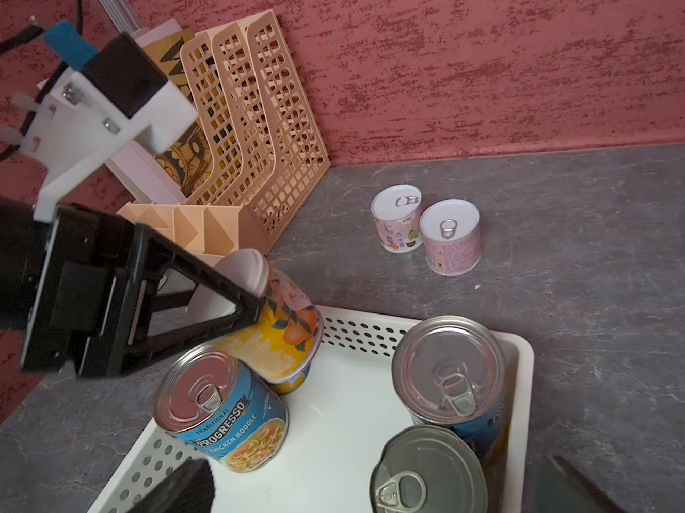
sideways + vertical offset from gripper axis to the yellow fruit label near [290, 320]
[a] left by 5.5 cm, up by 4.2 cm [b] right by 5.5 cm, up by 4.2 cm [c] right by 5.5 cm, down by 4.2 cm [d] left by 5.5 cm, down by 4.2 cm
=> d
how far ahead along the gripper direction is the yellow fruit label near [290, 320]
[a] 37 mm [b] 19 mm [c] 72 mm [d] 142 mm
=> d
